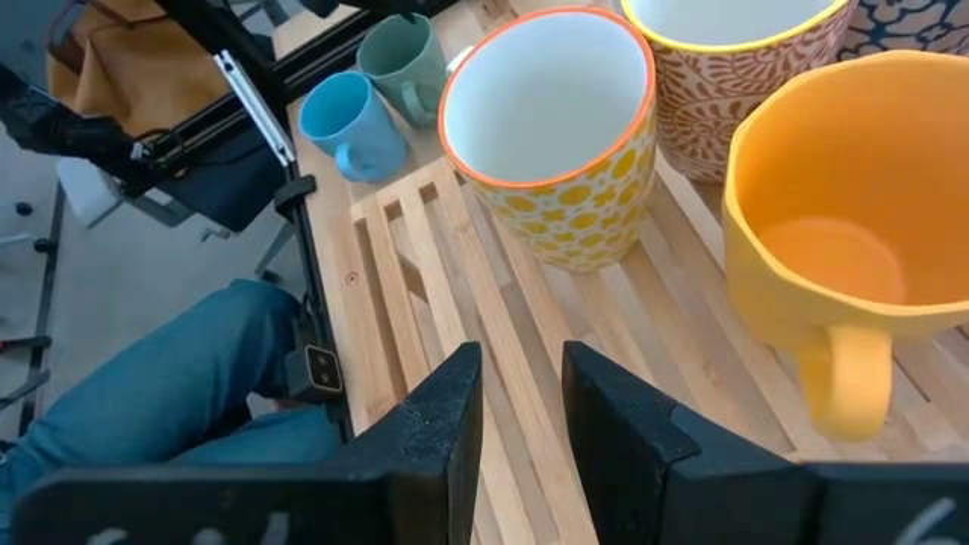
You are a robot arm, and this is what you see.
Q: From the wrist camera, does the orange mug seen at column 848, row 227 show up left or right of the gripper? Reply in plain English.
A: With respect to the fingers, the orange mug seen at column 848, row 227 is located on the right.
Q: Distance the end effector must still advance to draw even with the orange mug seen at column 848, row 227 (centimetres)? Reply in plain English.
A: Projected onto the approach axis, the distance from the fingertips to the orange mug seen at column 848, row 227 comes to 11.3 cm.
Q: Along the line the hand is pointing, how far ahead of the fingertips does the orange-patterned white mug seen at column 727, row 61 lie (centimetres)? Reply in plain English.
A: In the pointing direction, the distance still to close between the jaws and the orange-patterned white mug seen at column 727, row 61 is 8.9 cm.
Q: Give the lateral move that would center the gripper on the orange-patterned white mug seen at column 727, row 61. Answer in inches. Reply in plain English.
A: The left/right gap between the gripper fingers and the orange-patterned white mug seen at column 727, row 61 measures 3.0 in right.
